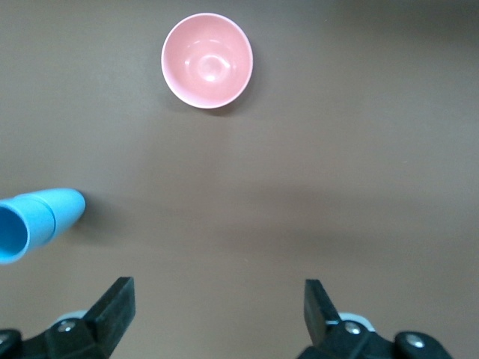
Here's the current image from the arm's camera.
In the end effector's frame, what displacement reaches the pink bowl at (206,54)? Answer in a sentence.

It's 0.042 m to the left, 0.227 m up and 0.331 m forward in the gripper's frame.

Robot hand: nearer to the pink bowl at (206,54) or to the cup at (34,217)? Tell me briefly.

closer: the cup

